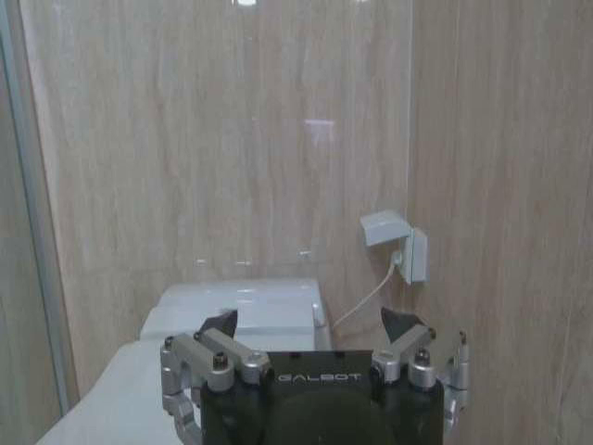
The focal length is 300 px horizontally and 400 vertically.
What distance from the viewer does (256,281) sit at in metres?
0.84

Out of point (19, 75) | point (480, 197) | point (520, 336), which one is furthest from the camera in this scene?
point (19, 75)

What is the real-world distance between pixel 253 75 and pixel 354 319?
0.62 meters

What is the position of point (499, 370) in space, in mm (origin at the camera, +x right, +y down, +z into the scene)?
(329, 176, 486)

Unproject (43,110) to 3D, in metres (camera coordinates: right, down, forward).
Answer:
(-0.733, -0.250, 0.849)

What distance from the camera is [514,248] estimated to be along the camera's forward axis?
1.481ft

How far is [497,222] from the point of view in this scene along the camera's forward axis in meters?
0.49

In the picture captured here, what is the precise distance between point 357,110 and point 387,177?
17.0cm

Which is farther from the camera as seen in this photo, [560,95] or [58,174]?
[58,174]

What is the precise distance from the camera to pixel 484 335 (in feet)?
1.74

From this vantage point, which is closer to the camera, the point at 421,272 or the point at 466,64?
the point at 466,64

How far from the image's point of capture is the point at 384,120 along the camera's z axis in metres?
0.85

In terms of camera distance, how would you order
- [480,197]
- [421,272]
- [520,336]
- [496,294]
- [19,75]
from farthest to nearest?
1. [19,75]
2. [421,272]
3. [480,197]
4. [496,294]
5. [520,336]

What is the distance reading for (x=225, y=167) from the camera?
86.8 centimetres

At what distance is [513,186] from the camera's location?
1.478 feet

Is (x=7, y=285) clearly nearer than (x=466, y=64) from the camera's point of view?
No

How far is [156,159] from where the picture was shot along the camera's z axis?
2.838ft

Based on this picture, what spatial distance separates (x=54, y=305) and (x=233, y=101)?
2.378 ft

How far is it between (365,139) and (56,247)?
0.96 m

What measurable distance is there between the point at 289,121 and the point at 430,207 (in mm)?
413

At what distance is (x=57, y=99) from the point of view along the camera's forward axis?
0.84m

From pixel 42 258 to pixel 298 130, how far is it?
0.82m

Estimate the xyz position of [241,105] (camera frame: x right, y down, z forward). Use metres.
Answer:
(-0.163, -0.258, 0.842)
